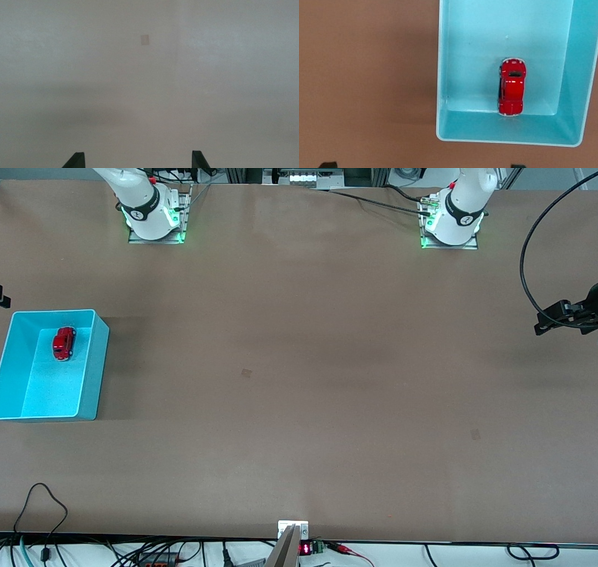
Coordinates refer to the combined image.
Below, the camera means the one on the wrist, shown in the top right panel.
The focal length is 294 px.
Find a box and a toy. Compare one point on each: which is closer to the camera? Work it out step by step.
Box: at (590, 41), depth ≈ 44.8 cm
Toy: at (511, 86), depth ≈ 51.8 cm
Comparison: 44.8 < 51.8
Closer to the camera: box
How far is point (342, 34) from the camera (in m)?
0.55
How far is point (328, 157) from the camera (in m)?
0.62
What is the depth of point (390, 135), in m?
0.60
